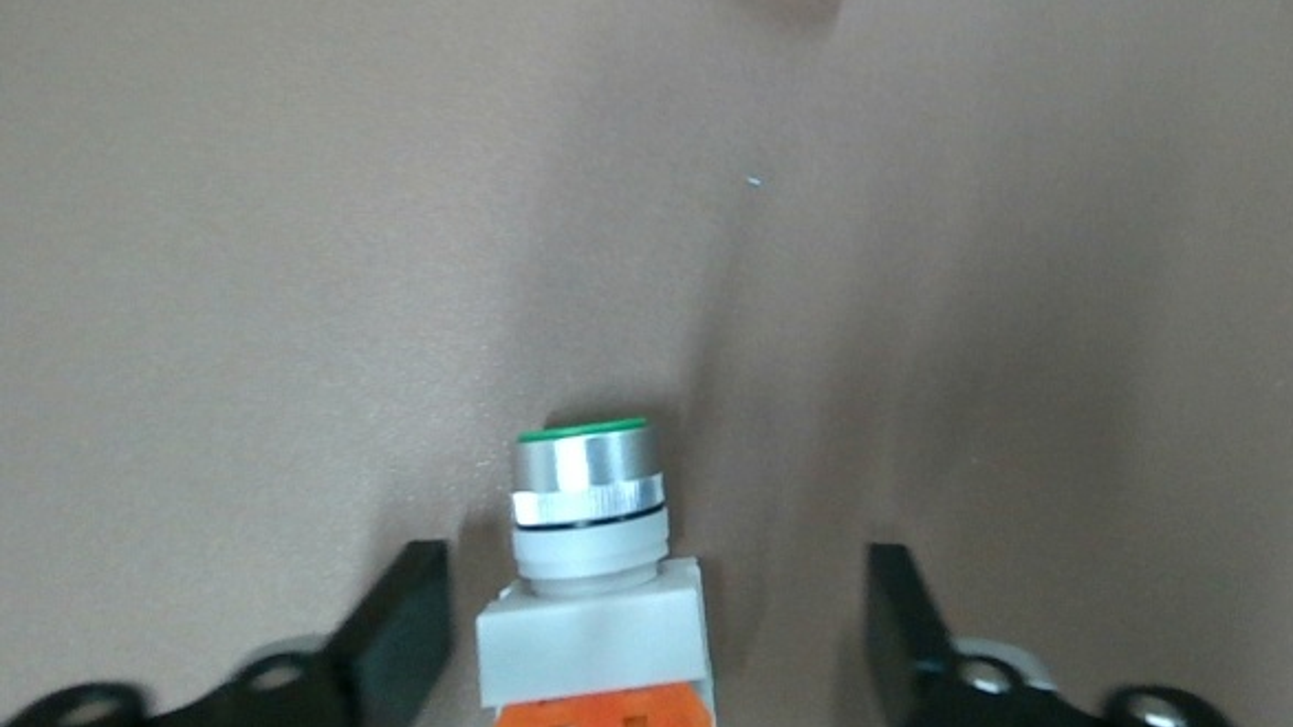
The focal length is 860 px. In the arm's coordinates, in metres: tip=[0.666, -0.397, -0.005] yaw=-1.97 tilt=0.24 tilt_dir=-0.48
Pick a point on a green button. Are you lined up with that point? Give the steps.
Green button: at (587, 534)
Where the gripper would land: (658, 574)
Offset right in the picture: about -0.010 m
Offset up in the picture: about 0.012 m
Picture right, in the arm's axes = (cos(yaw), sin(yaw)) = (cos(-1.97), sin(-1.97)) = (-0.389, -0.921)
Picture up, in the arm's axes = (-sin(yaw), cos(yaw)) = (0.921, -0.389)
Move = offset right * picture right + offset up * picture up = -0.010 * (-0.389, -0.921) + 0.012 * (0.921, -0.389) = (0.015, 0.005) m
Goal = tip + move = (0.666, -0.397) + (0.015, 0.005) = (0.681, -0.392) m
Length of the move = sqrt(0.015^2 + 0.005^2) = 0.016 m
Lined up (within 0.02 m)? 0.016 < 0.02, so yes
